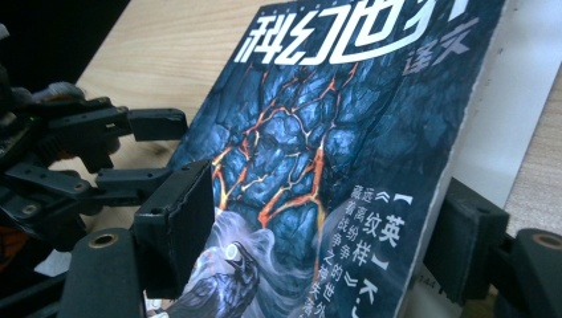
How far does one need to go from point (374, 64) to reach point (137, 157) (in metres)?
0.213

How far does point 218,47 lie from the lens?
25.1 cm

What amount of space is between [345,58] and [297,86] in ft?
0.096

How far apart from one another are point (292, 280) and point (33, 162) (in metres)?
0.174

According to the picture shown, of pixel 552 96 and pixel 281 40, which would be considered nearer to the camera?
pixel 552 96

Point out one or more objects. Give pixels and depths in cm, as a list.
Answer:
- cover (298, 145): 14.2 cm
- white page (522, 73): 10.9 cm

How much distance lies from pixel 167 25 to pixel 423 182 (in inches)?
14.46

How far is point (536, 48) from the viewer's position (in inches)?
4.31

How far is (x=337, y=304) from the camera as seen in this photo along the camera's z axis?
92 mm

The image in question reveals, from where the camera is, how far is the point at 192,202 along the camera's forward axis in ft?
0.272

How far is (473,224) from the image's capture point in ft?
0.210

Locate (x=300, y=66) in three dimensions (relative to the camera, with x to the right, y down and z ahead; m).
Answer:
(0.011, -0.053, 0.166)

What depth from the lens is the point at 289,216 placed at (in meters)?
0.127

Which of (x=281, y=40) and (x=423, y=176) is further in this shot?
(x=281, y=40)

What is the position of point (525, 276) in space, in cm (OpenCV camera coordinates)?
(4.7, 2.3, 5.5)

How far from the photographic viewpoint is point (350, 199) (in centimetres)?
10.9

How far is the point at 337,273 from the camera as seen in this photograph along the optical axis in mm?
98

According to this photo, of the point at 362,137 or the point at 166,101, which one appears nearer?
the point at 362,137
